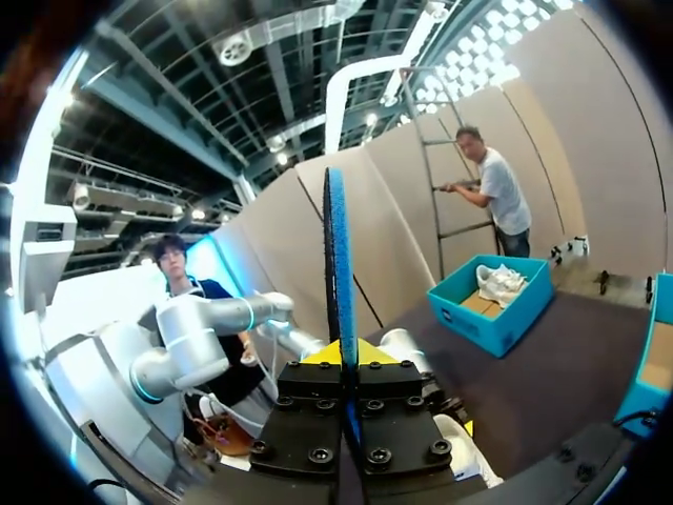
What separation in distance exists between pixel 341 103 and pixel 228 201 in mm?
4417

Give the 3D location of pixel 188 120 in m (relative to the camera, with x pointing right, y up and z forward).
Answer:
(-3.366, 2.880, 2.988)

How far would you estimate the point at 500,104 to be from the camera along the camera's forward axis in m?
1.394

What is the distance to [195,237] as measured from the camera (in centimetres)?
537.3

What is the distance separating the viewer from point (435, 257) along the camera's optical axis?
2081mm

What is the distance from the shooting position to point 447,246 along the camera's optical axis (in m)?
2.020

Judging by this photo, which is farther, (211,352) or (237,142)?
(237,142)

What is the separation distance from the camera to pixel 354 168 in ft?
6.163

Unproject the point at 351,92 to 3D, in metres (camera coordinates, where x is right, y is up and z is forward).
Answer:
(0.030, 4.203, 4.428)

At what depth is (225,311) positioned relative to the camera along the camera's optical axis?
0.477 m

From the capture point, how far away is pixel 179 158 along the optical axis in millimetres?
3514

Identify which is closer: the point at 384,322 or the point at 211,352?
the point at 211,352

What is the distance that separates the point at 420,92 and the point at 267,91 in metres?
3.427

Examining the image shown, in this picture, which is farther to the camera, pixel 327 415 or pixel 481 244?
pixel 481 244

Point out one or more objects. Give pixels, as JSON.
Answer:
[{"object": "insole", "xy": [339, 264]}]

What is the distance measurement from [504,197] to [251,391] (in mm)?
2022

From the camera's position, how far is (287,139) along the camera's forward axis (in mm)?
5056

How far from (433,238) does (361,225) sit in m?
0.751
